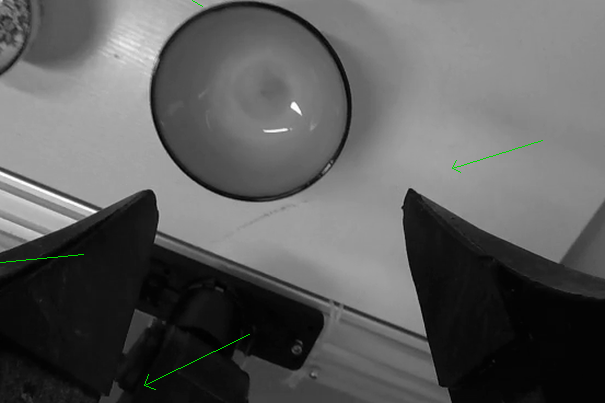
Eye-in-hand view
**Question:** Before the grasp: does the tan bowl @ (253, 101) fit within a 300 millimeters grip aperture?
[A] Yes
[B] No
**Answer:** A

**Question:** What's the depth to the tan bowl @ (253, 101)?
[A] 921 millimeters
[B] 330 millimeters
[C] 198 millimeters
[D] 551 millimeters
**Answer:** B

